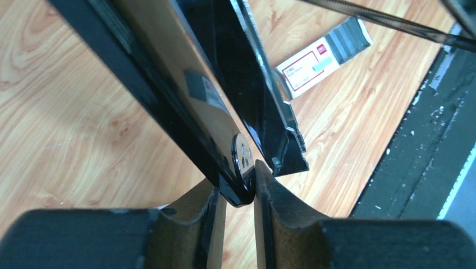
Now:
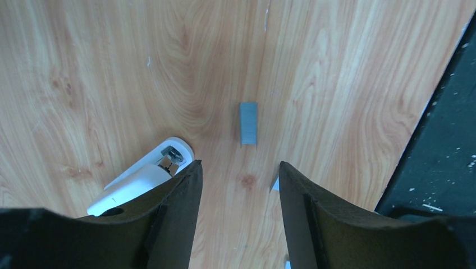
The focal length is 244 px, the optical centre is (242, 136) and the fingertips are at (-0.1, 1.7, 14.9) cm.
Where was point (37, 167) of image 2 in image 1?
[7, 183]
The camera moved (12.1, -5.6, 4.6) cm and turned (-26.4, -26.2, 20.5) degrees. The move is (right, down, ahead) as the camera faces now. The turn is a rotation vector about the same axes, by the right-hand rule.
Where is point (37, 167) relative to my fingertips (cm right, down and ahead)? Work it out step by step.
Same point in image 1: (7, 183)
Lens distortion: small
Corrected for the turn = (7, 183) rotated by (26.4, 26.2, -20.5) degrees = (171, 114)
Parallax in x = 171 − 37 = 134 px
Pixels from centre = 171 − 242 = -71 px
Depth = (focal length × move right − pixels from centre × move ahead) ÷ parallax = (244 × 12.1 − (-71) × 4.6) ÷ 134 = (2952.4 − (-326.6)) ÷ 134 = 3279 ÷ 134 = 24.5 cm
Right of the camera ≈ -20.9 cm
Down from the camera ≈ 3.2 cm
Offset = (right, down, depth) − fingertips = (-20.9, 3.2, 24.5) − (-0.1, 1.7, 14.9) = (-20.8, 1.5, 9.6) cm
Is that point where the fingertips would close? no
